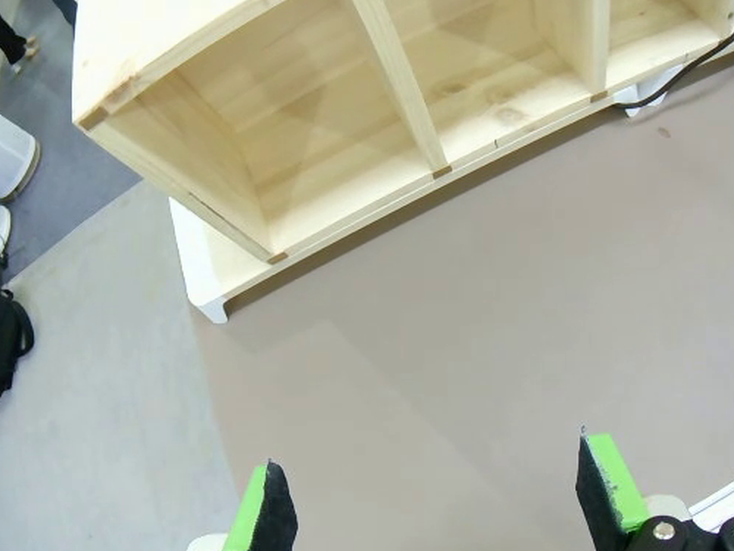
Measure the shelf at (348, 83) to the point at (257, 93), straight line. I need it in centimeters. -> 10.6
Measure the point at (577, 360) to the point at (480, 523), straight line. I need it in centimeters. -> 18.2
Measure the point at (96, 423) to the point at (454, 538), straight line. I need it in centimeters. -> 158.9
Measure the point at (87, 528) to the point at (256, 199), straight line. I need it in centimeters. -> 158.0
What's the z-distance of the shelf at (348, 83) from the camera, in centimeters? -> 59.6
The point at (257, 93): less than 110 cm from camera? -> Yep
